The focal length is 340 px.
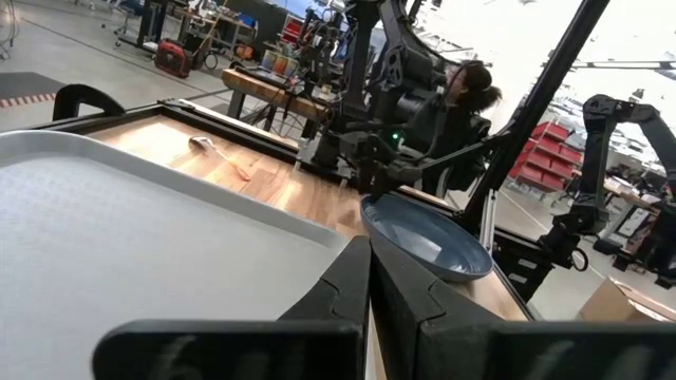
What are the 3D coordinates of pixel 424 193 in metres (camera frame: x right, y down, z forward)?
(0.215, 0.003, 0.880)

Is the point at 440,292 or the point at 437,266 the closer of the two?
the point at 440,292

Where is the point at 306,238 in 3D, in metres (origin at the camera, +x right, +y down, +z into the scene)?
(-0.047, 0.064, 0.484)

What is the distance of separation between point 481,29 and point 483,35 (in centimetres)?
9.5

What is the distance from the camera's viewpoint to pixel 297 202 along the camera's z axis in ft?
1.939

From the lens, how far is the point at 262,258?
0.404m

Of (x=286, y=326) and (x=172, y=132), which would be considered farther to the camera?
(x=172, y=132)

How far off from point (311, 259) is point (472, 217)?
0.489 meters

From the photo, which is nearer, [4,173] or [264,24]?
[4,173]

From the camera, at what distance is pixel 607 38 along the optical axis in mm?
4565

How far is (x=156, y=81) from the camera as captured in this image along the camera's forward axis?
421.0cm

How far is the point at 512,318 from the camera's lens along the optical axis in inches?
19.64

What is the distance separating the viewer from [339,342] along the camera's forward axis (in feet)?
0.114

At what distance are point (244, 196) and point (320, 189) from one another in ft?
0.749

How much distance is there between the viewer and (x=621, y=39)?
446.3 cm

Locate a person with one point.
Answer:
(464, 100)

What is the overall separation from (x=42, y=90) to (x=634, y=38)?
6533mm

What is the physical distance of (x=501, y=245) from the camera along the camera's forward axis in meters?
0.815
